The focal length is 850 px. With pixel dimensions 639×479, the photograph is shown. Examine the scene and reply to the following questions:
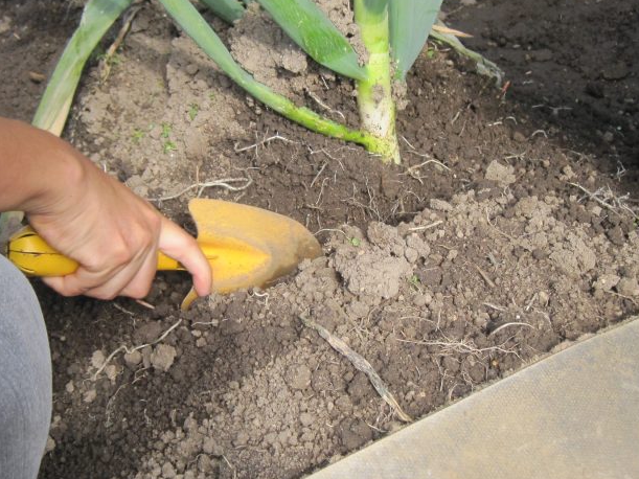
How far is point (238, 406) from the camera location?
3.56ft

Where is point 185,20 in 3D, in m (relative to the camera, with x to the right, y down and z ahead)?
(-0.18, -0.29, 1.09)

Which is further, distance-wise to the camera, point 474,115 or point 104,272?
point 474,115

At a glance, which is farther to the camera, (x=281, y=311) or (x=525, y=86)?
(x=525, y=86)

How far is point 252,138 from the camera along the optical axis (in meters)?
1.32

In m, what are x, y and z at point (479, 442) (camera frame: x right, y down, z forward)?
(0.19, 0.24, 1.03)

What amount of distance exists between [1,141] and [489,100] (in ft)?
2.65

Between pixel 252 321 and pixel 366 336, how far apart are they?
0.51 feet

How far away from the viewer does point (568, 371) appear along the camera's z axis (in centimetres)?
106

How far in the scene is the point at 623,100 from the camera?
1418mm

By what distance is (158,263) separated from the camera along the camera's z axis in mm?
1180

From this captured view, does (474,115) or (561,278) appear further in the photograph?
(474,115)

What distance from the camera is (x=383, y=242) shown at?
117cm

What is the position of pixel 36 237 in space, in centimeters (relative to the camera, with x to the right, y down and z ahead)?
(-35, 0, 105)

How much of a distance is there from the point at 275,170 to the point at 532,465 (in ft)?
1.86

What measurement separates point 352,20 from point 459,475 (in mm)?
628

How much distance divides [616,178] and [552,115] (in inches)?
7.0

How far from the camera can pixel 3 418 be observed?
32.7 inches

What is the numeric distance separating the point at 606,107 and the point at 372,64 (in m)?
0.44

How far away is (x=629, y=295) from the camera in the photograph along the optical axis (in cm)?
113

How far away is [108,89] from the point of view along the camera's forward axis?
1439 millimetres
